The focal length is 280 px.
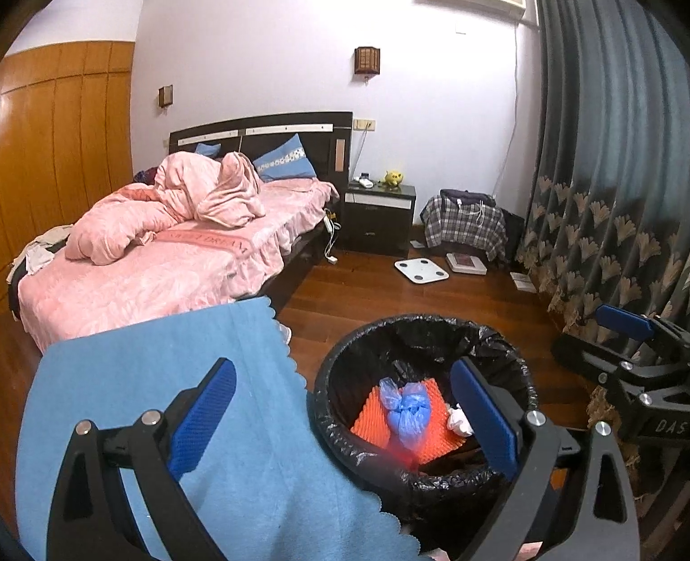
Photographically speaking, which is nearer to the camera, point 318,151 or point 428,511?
point 428,511

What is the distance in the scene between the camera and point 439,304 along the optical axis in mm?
1494

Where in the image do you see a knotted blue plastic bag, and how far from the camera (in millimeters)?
(407, 410), 391 millimeters

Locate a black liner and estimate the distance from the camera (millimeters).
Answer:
[338, 374], 408 millimeters

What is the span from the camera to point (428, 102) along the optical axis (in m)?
1.739

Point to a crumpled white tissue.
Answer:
(459, 421)

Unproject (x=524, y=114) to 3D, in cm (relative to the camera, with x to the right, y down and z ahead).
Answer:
(142.7, -133.4, 155.9)

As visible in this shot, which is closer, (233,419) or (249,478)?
(249,478)

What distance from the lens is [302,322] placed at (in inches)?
52.09

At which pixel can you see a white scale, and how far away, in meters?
(422, 270), 1.807 meters

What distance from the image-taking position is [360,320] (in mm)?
1356

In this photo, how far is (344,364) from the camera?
426 mm

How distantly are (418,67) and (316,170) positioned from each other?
1.210 m

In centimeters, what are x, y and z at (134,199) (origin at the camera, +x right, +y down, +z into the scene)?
(-109.0, -43.0, 107.6)

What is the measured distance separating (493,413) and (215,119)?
290.8 cm

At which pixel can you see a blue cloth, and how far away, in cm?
[163,396], 32.8 cm

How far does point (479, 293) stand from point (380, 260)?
71.7 centimetres

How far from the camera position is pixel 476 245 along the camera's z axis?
190.6cm

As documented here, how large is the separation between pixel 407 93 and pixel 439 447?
2.221m

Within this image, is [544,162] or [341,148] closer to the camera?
[544,162]

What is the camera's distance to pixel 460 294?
1.581 metres

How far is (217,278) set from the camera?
849mm

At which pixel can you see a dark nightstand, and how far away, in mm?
(380,217), 1869 mm
